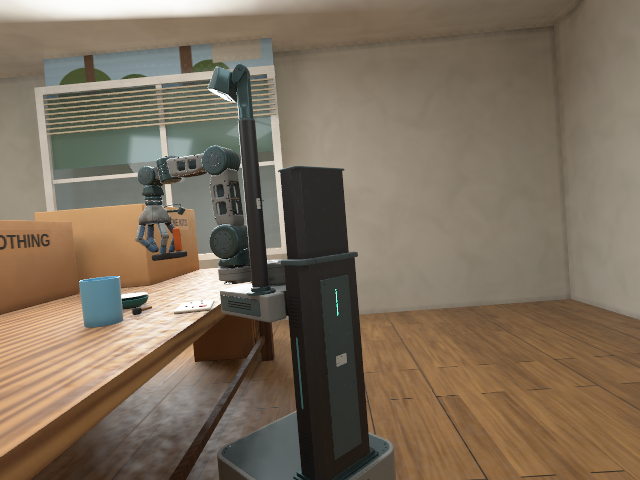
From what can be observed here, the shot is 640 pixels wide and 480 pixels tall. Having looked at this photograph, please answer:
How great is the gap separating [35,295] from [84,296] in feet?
2.968

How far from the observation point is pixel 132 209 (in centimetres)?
242.9

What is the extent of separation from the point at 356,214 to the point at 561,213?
7.422ft

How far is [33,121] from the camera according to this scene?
4.592 m

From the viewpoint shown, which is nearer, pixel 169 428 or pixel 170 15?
pixel 169 428

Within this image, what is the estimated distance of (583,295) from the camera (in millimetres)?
4255

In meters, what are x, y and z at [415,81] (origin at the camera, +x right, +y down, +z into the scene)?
(1.055, -1.751, 4.457)

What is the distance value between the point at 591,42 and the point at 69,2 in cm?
463.1

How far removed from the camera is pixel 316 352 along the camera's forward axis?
1.179 metres

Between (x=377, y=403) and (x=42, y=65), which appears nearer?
(x=377, y=403)

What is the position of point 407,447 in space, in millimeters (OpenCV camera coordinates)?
(394, 935, 1817)

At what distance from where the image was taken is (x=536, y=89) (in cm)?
442.3

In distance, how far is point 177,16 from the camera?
360.5 cm

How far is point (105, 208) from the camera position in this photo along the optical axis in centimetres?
243.4

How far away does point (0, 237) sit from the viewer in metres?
1.804

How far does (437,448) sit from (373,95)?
3.688 m

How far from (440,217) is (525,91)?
1.654 m

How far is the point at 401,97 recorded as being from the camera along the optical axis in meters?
4.467

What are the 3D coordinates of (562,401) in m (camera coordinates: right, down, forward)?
(1.281, 0.853, 2.130)

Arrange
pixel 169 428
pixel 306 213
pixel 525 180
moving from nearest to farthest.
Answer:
pixel 306 213
pixel 169 428
pixel 525 180

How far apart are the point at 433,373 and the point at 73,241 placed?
2.355 meters

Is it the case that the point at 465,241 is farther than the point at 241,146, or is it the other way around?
the point at 465,241

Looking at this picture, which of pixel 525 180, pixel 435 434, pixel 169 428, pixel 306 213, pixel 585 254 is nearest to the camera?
pixel 306 213
